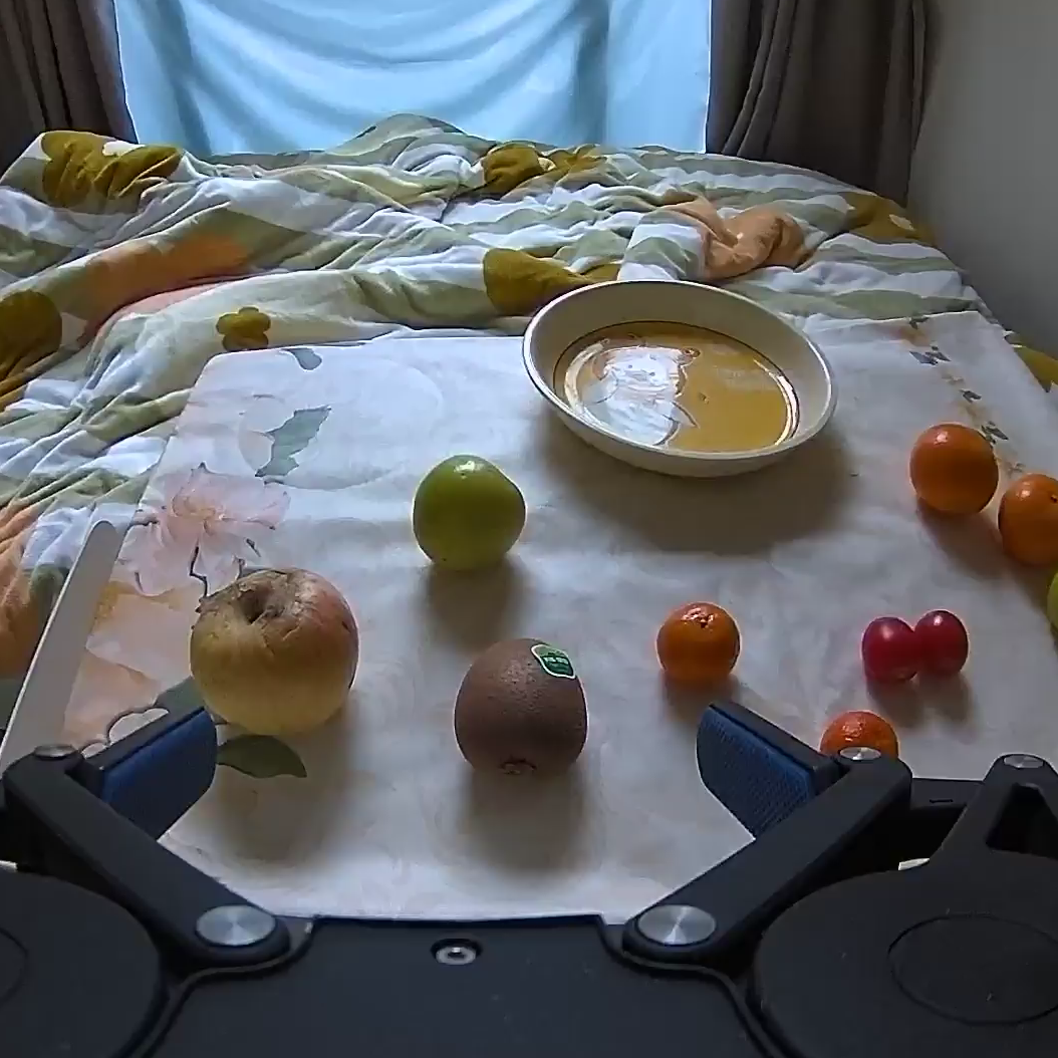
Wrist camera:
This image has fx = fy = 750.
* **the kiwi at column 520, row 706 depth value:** 276mm.
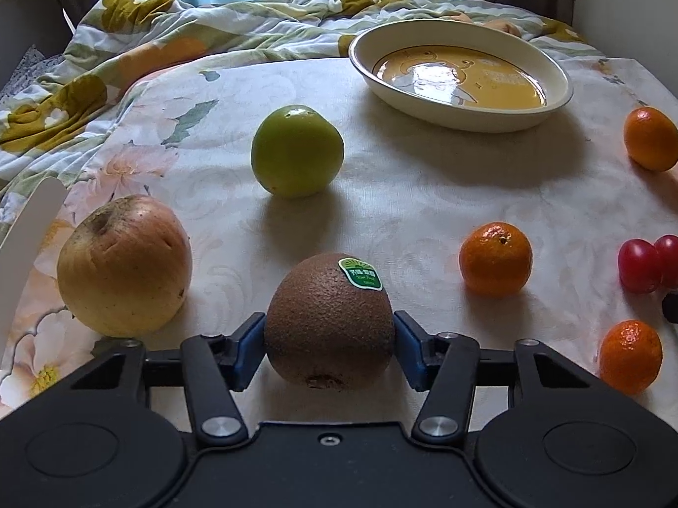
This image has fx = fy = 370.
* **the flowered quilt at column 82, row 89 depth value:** 717mm.
